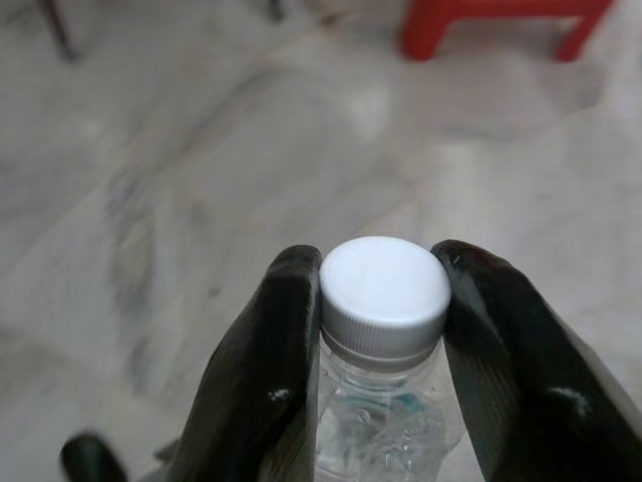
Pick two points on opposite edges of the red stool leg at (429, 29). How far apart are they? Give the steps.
Actual size ≈ 8.1 cm
Opposite edges: (405, 22), (443, 34)
Size in pixels = √((443 − 405)² + (34 − 22)²) = 40 px
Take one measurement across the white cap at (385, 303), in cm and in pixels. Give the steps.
Actual size ≈ 3.0 cm
Opposite edges: (385, 237), (385, 371)
Size in pixels = 371 − 237 = 134 px
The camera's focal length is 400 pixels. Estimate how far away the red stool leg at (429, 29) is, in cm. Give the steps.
Depth = focal length × actual size ÷ size in pixels = 400 × 8.1 ÷ 40 = 81.0 cm
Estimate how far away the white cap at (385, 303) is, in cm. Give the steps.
Depth = focal length × actual size ÷ size in pixels = 400 × 3.0 ÷ 134 = 9.0 cm
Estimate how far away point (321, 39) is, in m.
0.866
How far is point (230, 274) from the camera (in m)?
0.734
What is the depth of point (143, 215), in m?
0.783
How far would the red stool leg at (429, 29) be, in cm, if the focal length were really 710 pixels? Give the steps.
Depth = focal length × actual size ÷ size in pixels = 710 × 8.1 ÷ 40 = 143.8 cm
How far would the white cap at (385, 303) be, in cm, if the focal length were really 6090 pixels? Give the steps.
Depth = focal length × actual size ÷ size in pixels = 6090 × 3.0 ÷ 134 = 136.3 cm
